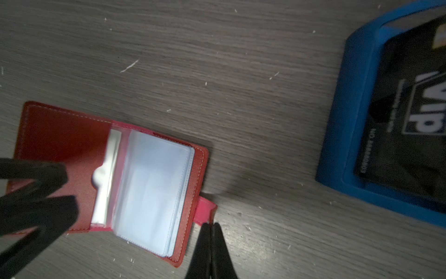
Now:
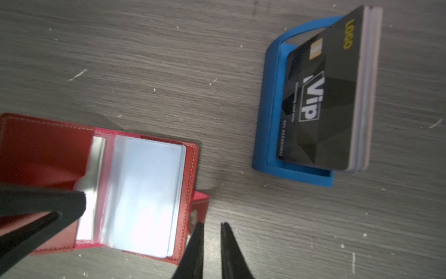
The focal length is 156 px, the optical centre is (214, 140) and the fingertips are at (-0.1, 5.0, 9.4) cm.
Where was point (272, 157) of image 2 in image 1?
[349, 173]
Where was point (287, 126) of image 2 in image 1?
[378, 137]
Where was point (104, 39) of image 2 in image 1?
[155, 27]
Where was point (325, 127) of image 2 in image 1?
out of view
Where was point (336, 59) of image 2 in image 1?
out of view
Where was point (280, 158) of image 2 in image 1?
[360, 176]
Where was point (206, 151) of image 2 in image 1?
[260, 155]
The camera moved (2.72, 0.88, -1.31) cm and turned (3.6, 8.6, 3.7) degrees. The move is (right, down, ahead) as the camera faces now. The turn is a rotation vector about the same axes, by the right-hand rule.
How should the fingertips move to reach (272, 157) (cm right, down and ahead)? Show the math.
Match in image 1: (349, 173)
Lens distortion: small
With the camera's turn undone = (349, 173) rotated by (-3.6, -8.6, -3.7) degrees = (316, 172)
Shift in x = 316 - 272 = 44 px
Pixels from centre = 316 - 214 = 102 px
Depth = (focal length × move right - pixels from centre × move ahead) / shift = (156 × 2.72 - 102 × (-1.31)) / 44 = (424.32 - (-133.62)) / 44 = 557.94 / 44 = 12.7 cm
Right of the camera = (x - centre x) × depth / focal length = (272 - 214) × 12.7 / 156 = 4.7 cm
Down from the camera = (y - centre y) × depth / focal length = (157 - 140) × 12.7 / 156 = 1.4 cm
From the fingertips = (right, down, depth) - fingertips = (4.7, 1.4, 12.7) - (-0.1, 5.0, 9.4) = (4.8, -3.6, 3.3) cm
Would closing now pinch that exact spot? no
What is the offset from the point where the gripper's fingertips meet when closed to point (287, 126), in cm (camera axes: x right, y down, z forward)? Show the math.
Match in image 1: (378, 137)
Lens distortion: small
With the camera's turn undone = (378, 137) rotated by (-3.6, -8.6, -3.7) degrees = (335, 138)
Shift in x = 335 - 287 = 48 px
Pixels from centre = 335 - 214 = 121 px
Depth = (focal length × move right - pixels from centre × move ahead) / shift = (156 × 2.72 - 121 × (-1.31)) / 48 = (424.32 - (-158.51)) / 48 = 582.83 / 48 = 12.1 cm
Right of the camera = (x - centre x) × depth / focal length = (287 - 214) × 12.1 / 156 = 5.7 cm
Down from the camera = (y - centre y) × depth / focal length = (126 - 140) × 12.1 / 156 = -1.1 cm
From the fingertips = (right, down, depth) - fingertips = (5.7, -1.1, 12.1) - (-0.1, 5.0, 9.4) = (5.8, -6.1, 2.7) cm
Would closing now pinch that exact spot? no
